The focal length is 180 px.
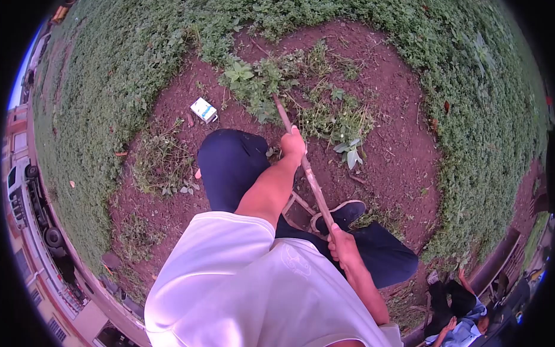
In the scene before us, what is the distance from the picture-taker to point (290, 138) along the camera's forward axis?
0.55m

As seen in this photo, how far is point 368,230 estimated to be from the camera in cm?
59.3

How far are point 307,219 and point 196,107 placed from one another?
73.0cm

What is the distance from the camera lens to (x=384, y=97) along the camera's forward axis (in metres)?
0.69

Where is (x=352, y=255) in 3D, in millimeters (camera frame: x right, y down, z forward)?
(186, 207, 399)

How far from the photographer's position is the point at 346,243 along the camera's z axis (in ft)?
1.36

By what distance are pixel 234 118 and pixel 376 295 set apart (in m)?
0.85

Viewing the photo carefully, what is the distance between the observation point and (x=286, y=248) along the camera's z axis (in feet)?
0.89

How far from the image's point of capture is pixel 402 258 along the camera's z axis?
0.41 meters

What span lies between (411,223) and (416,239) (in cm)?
19.1

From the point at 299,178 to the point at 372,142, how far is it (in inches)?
14.56

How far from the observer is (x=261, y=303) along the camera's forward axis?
0.454ft

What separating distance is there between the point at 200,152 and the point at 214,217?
6.36 inches

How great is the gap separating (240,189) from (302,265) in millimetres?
187

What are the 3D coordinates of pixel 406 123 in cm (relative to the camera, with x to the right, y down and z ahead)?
(63.3, -24.7, 70.9)

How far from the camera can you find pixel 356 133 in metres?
0.66

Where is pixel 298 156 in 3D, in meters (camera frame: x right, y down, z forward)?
(0.060, -0.050, 0.522)

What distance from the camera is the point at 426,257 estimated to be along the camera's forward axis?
0.85m
